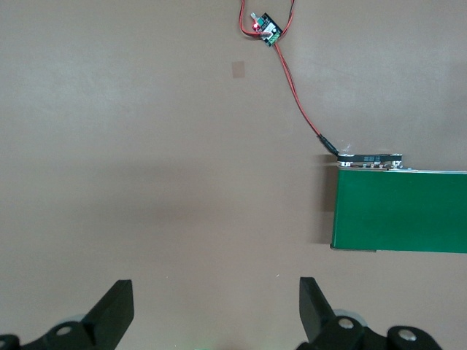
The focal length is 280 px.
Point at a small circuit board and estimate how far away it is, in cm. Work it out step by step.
Location: (263, 25)
Endpoints: (252, 13), (276, 40)
Span in pixels = √((276 − 252)² + (40 − 13)²) = 36 px
Real span ≈ 6.6 cm
Depth = focal length × real span / span in pixels = 280 × 6.6 / 36 = 51.3 cm
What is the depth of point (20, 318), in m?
0.692
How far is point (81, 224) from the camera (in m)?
0.628
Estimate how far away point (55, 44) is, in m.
0.550
